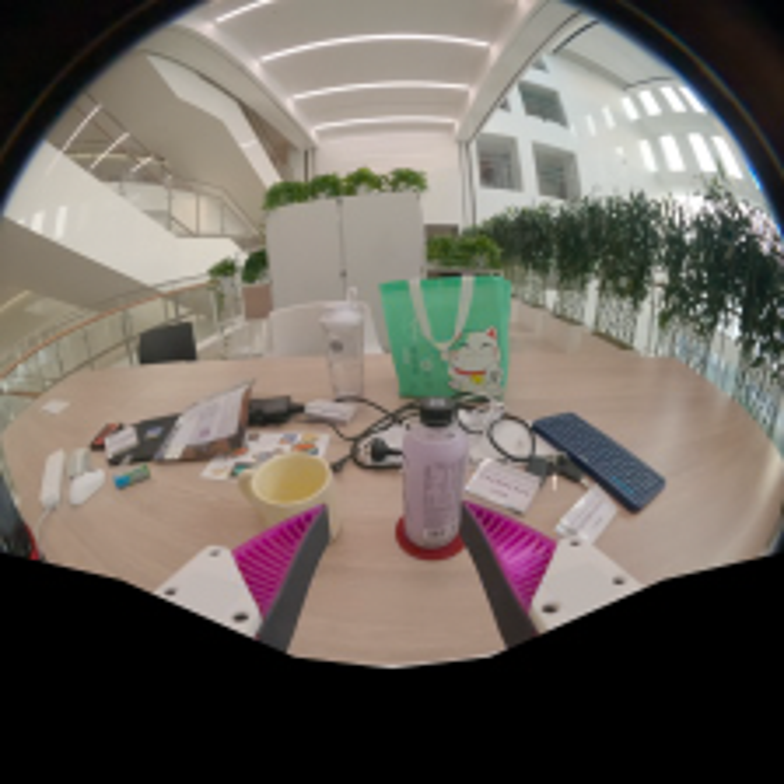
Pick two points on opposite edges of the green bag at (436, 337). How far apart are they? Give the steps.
True span ≈ 24.0 cm
Opposite edges: (390, 337), (505, 337)
Apparent span = 505 - 390 = 115 px
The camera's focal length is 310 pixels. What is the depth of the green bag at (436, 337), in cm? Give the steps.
Distance = focal length · true span / apparent span = 310 · 24.0 / 115 = 64.7 cm
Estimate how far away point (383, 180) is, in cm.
254.2
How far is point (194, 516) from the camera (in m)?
0.342
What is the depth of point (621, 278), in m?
2.179
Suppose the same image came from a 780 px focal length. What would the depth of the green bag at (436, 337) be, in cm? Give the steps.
Distance = focal length · true span / apparent span = 780 · 24.0 / 115 = 162.8 cm
